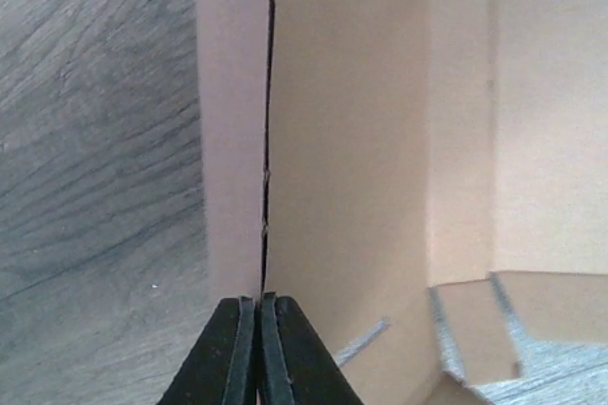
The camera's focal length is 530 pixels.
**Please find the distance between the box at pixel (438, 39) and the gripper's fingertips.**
Close to 7 inches.

